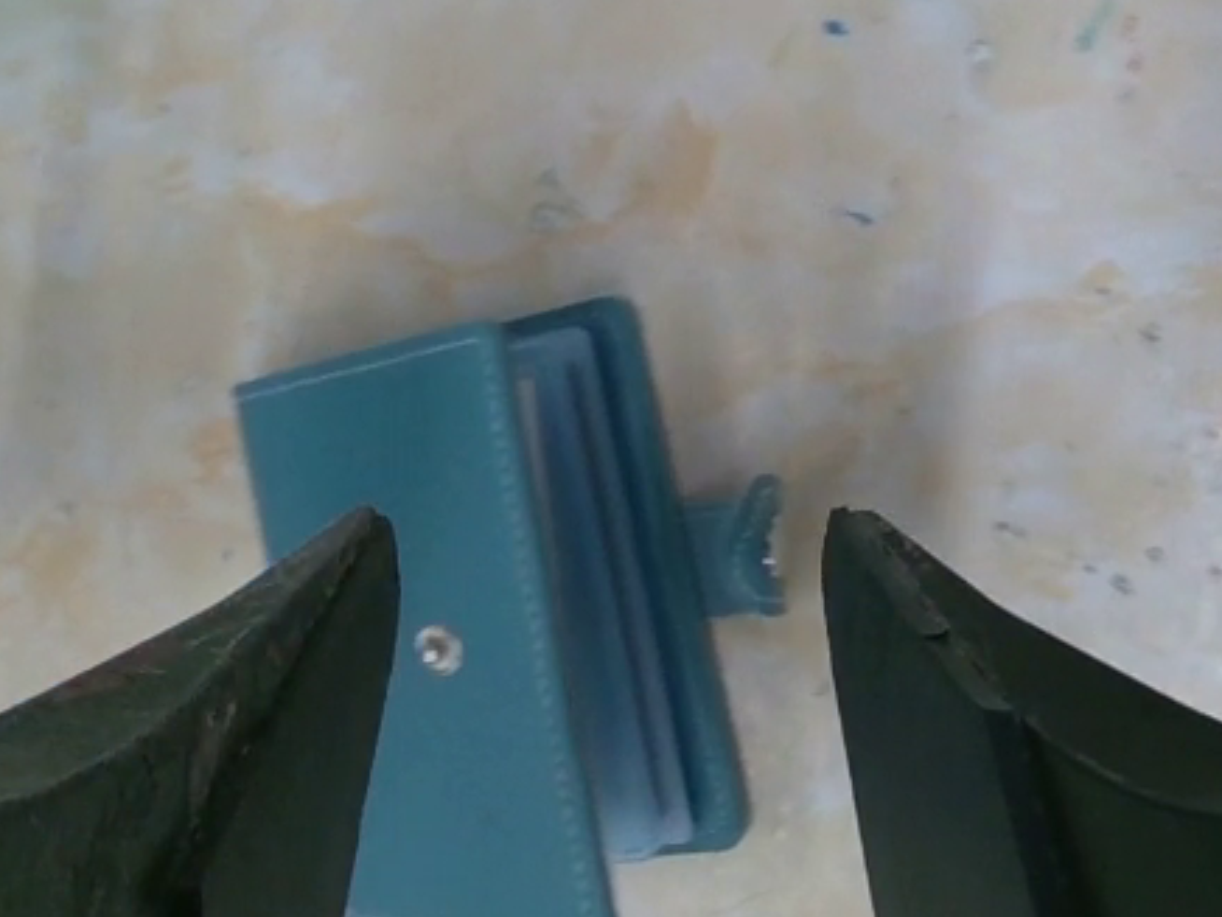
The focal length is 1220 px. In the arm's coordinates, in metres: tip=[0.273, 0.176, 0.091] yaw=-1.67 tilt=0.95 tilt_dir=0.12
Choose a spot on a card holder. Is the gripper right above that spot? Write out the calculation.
Card holder: pixel (477, 427)
Spot straight below the gripper: (738, 495)
Offset right in the image: about -0.034 m
Offset up in the image: about 0.013 m
Image right, in the arm's axes = (cos(yaw), sin(yaw)) = (cos(-1.67), sin(-1.67)) = (-0.099, -0.995)
Image up, in the arm's axes = (-sin(yaw), cos(yaw)) = (0.995, -0.099)
Move = offset right * image right + offset up * image up = -0.034 * (-0.099, -0.995) + 0.013 * (0.995, -0.099) = (0.016, 0.033) m
New position = tip + move = (0.273, 0.176) + (0.016, 0.033) = (0.289, 0.209) m
Distance to move = sqrt(0.016^2 + 0.033^2) = 0.037 m
Lined up (within 0.02 m)? 0.037 >= 0.02, so no
